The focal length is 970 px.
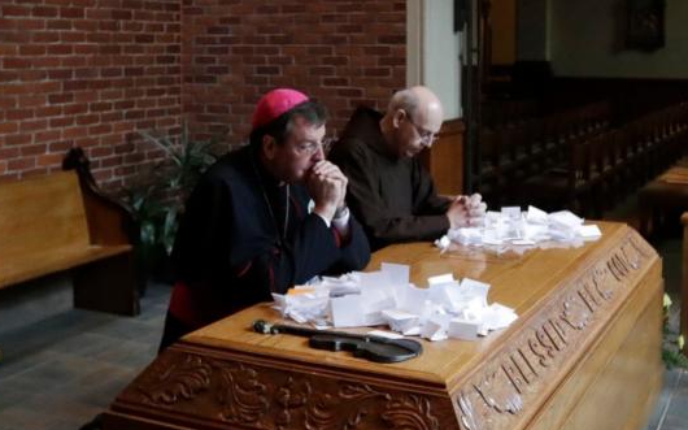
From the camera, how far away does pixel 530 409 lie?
2.41m

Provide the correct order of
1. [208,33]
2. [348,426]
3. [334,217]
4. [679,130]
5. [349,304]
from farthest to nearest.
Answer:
[679,130], [208,33], [334,217], [349,304], [348,426]

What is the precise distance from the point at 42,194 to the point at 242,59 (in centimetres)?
179

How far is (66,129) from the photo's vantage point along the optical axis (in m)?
5.92

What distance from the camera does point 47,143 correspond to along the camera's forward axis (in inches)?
228

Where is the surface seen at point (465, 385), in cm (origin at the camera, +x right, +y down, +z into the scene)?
(27, 37, 220)

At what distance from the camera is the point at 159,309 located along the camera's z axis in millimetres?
5970

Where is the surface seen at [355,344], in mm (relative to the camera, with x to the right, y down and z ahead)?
(25, 304, 2352)

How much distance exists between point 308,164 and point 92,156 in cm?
354

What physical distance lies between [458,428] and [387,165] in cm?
214

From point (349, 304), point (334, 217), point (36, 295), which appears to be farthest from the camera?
point (36, 295)

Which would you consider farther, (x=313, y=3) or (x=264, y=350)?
(x=313, y=3)

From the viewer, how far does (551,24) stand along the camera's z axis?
14116 millimetres

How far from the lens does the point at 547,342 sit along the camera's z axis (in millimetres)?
2725

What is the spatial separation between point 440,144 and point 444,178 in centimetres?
26

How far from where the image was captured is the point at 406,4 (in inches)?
240

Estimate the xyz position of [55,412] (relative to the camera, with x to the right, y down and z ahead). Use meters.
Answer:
(-1.25, 0.85, 4.29)

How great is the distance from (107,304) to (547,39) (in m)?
9.83

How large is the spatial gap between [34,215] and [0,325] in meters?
0.63

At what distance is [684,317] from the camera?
186 inches

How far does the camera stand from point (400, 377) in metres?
2.18

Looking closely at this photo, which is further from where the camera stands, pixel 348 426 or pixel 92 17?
pixel 92 17
